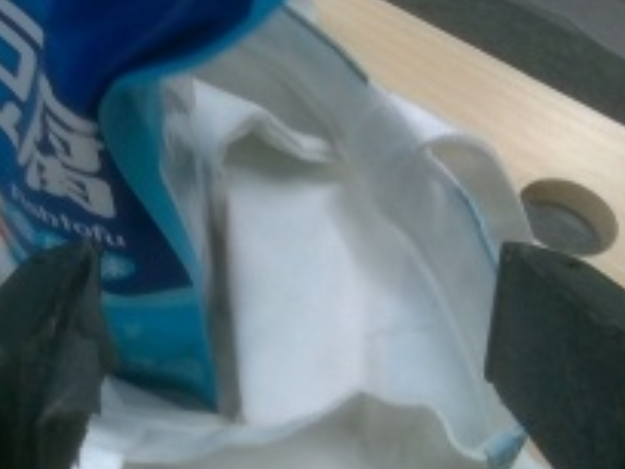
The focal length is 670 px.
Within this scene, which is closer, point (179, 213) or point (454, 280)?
point (179, 213)

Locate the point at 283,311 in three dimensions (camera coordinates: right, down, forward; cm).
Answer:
(-1.1, 2.6, 23.0)

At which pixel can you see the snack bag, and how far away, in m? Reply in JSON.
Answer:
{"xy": [90, 102], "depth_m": 0.139}

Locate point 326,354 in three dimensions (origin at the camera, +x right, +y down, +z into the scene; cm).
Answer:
(0.4, 4.0, 22.5)

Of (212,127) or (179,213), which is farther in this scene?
(212,127)

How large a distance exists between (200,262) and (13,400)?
13.2 centimetres

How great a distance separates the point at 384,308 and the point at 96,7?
0.466 ft

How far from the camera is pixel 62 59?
0.137 m

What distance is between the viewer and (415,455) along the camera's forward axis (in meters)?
0.182

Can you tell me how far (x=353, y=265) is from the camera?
24.1cm

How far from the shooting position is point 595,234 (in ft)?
1.176

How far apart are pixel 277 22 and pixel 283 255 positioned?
0.084 meters

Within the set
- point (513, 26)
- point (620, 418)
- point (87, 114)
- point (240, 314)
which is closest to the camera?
point (620, 418)

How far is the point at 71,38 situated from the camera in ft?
0.438

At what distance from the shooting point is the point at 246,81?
0.255 m

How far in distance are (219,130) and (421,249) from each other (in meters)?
0.078

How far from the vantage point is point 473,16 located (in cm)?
146.7

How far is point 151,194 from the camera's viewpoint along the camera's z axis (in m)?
0.161
